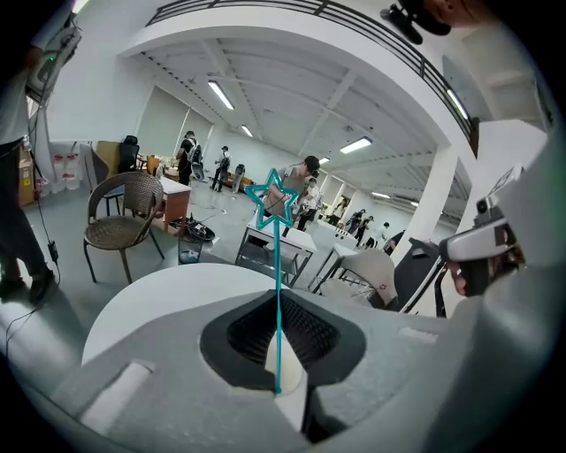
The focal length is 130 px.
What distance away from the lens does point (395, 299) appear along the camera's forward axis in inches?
25.65

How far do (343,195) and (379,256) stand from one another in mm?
4209

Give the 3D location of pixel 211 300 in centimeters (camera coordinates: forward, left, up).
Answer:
(27.1, 16.0, -18.2)

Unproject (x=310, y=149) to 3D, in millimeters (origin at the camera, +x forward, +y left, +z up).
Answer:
(4719, -1211, 2868)

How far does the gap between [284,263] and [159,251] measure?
125.0 cm

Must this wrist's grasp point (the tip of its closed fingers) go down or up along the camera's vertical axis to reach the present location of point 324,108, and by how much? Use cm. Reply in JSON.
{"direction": "up", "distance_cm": 207.3}

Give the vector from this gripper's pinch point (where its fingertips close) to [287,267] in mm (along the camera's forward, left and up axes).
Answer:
(1352, -85, -443)

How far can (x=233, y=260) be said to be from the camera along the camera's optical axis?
1816 mm

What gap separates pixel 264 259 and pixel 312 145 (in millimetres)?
4483

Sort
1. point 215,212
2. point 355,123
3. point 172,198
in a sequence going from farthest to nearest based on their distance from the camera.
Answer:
point 215,212 > point 355,123 > point 172,198

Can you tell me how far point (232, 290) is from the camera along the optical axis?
0.322 m

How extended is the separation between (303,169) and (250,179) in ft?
13.675

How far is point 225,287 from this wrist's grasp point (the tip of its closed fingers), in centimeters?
28.3

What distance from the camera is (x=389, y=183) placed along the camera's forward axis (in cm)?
383.6

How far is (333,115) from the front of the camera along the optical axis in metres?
2.182

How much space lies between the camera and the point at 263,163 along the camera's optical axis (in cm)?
498.4

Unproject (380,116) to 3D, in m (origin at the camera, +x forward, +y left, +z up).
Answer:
(1.518, -1.664, 1.772)

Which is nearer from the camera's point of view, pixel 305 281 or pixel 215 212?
pixel 305 281

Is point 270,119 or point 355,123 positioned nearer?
point 355,123

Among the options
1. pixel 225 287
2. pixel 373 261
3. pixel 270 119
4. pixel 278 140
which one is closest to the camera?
pixel 225 287

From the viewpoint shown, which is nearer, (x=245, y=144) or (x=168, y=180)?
(x=168, y=180)

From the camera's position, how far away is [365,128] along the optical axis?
2054 mm

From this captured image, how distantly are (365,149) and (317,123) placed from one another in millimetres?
1445

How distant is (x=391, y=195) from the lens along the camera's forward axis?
4128 millimetres

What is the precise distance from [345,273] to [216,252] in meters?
1.725

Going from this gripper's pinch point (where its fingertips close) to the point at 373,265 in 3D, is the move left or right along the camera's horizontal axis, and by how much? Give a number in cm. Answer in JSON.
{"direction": "right", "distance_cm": 76.9}

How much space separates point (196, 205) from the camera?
2844 millimetres
